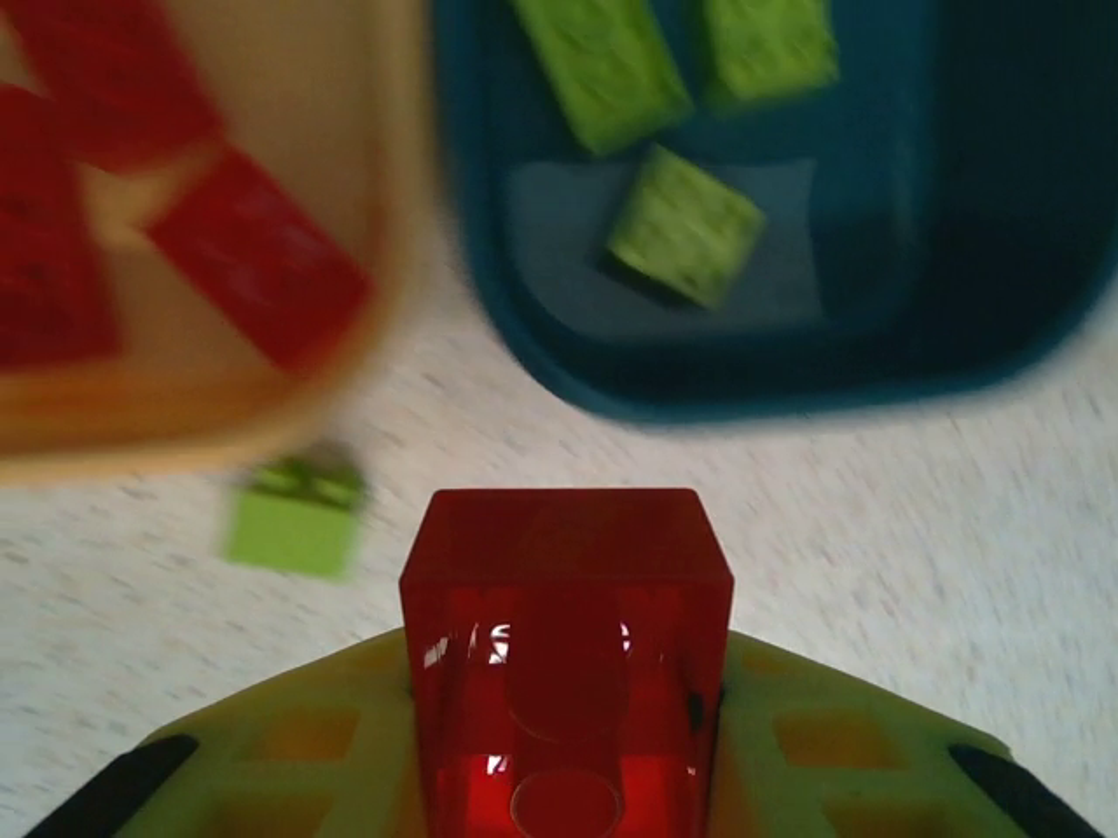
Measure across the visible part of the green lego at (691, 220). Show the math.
Physical size ~ 3.2 cm
Edges: (659, 281), (715, 178)
Size in pixels = sqrt((715 - 659)**2 + (281 - 178)**2) = 117 px
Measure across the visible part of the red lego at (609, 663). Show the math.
Physical size ~ 3.0 cm
Edges: (411, 663), (722, 663)
Size in pixels = 722 - 411 = 311 px
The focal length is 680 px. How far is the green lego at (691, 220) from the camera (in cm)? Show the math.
Distance from the camera = focal length * physical size / size in pixels = 680 * 3.2 / 117 = 18.6 cm
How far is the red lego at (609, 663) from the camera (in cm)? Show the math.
Distance from the camera = focal length * physical size / size in pixels = 680 * 3.0 / 311 = 6.6 cm
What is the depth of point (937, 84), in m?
0.209
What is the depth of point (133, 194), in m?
0.179
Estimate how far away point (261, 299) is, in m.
0.171
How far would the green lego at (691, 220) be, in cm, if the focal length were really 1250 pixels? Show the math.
Distance from the camera = focal length * physical size / size in pixels = 1250 * 3.2 / 117 = 34.2 cm
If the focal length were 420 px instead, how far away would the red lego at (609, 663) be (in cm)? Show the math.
Distance from the camera = focal length * physical size / size in pixels = 420 * 3.0 / 311 = 4.1 cm
